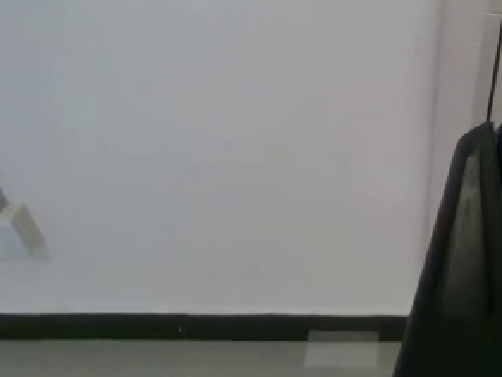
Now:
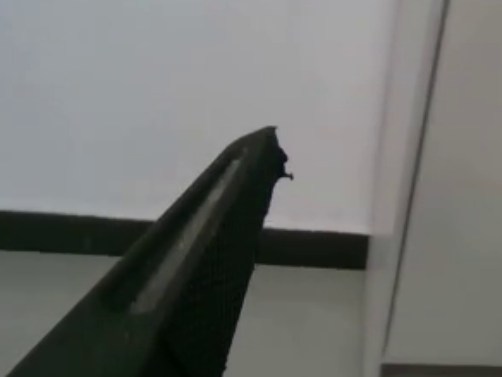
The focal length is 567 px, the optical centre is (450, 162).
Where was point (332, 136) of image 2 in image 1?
[381, 245]
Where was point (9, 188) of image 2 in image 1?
[113, 296]
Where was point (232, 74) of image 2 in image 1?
[291, 207]
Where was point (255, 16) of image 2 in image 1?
[307, 165]
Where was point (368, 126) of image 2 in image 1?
[412, 236]
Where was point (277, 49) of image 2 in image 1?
[328, 187]
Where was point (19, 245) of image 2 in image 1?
[125, 335]
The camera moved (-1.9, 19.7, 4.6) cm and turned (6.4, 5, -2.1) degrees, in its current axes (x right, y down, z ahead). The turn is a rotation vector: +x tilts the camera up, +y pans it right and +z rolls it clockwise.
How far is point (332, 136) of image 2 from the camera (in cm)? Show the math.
In image 1: (381, 245)
Lens distortion: small
Corrected for the turn = (381, 245) rotated by (-6.4, -5, 2.1) degrees = (324, 309)
Disparity in y = 309 - 136 = 173 px
Pixels from centre = 309 - 162 = 147 px
Depth = (focal length × move down - pixels from centre × move ahead) / disparity = (567 × 19.7 - 147 × 4.6) / 173 = (11169.9 - 676.2) / 173 = 10493.7 / 173 = 60.7 cm
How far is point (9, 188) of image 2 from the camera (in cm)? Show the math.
In image 1: (113, 296)
Lens distortion: too large to triangulate
Estimated depth ≈ 59.2 cm
